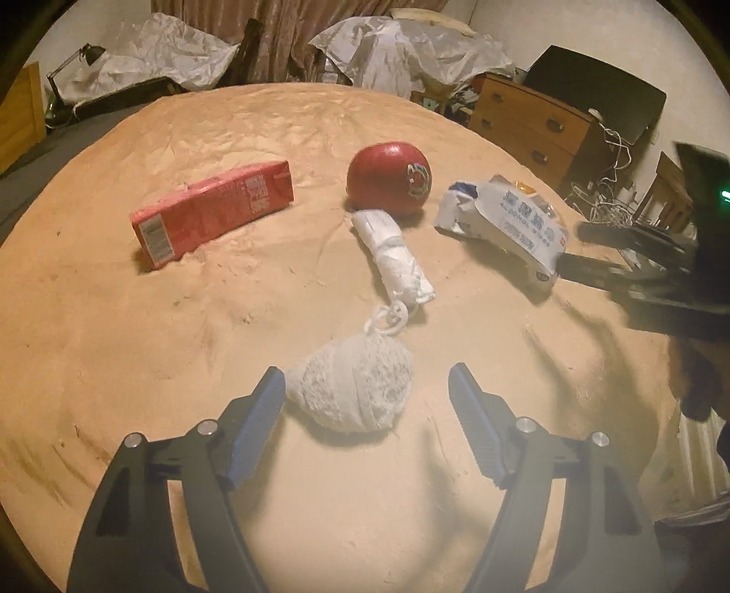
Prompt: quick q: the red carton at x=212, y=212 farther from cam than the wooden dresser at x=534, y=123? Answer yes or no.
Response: no

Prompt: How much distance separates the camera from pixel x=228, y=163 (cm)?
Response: about 27.7 cm

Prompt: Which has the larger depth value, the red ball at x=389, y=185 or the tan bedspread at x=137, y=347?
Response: the red ball

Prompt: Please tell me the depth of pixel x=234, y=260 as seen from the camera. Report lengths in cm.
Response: about 16.7 cm

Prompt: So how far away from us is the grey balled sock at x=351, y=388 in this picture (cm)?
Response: about 10.9 cm

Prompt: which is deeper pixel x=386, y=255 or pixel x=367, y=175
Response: pixel x=367, y=175

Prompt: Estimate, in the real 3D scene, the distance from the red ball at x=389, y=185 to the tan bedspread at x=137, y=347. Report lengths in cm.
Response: about 20.5 cm

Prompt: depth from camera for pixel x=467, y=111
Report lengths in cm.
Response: about 141.3 cm

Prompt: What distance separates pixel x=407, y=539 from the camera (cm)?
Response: about 8.6 cm

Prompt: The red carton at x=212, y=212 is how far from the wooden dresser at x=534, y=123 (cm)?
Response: about 146.7 cm

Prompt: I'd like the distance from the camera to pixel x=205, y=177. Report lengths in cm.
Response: about 24.7 cm

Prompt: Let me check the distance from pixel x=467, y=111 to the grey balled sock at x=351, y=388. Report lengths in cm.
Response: about 191.3 cm

